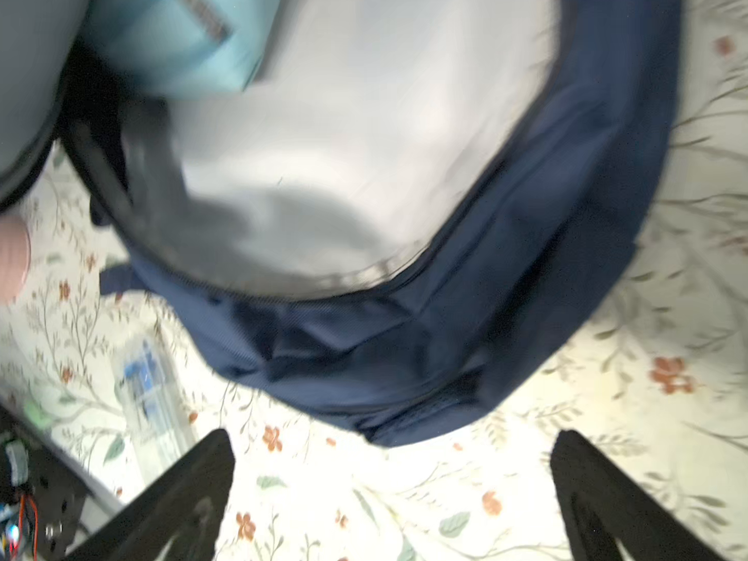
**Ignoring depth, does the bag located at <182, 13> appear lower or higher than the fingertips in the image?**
higher

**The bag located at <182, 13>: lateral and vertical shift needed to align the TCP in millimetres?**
left 93 millimeters / up 108 millimeters

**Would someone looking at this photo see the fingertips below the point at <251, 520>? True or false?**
false

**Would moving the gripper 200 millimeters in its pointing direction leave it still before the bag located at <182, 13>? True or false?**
false

